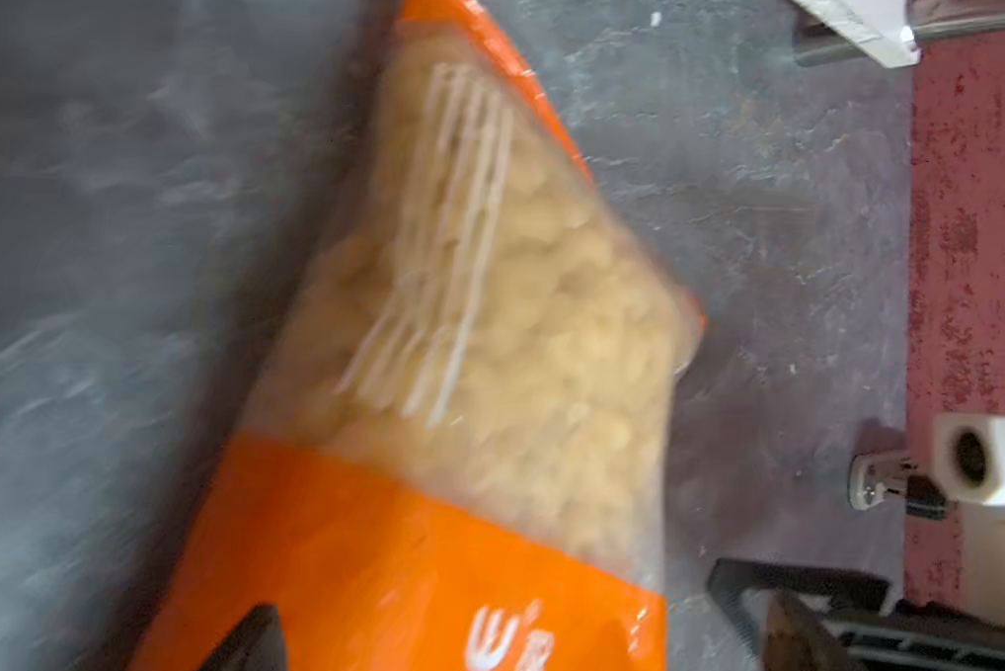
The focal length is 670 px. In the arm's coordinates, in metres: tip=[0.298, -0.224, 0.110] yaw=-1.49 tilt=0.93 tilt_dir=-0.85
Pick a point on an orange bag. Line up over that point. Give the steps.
Orange bag: at (435, 503)
Where the gripper would land: (309, 536)
Offset right in the image ≈ 0.024 m
Offset up in the image ≈ 0.003 m
Image right, in the arm's axes = (cos(yaw), sin(yaw)) = (cos(-1.49), sin(-1.49)) = (0.081, -0.997)
Image up, in the arm's axes = (-sin(yaw), cos(yaw)) = (0.997, 0.081)
Move = offset right × image right + offset up × image up = 0.024 × (0.081, -0.997) + 0.003 × (0.997, 0.081) = (0.005, -0.024) m
Goal = tip + move = (0.298, -0.224) + (0.005, -0.024) = (0.303, -0.248) m
Distance to move = √(0.005² + (-0.024)²) = 0.025 m
Lined up before moving (within 0.02 m)? 0.025 ≥ 0.02, so no
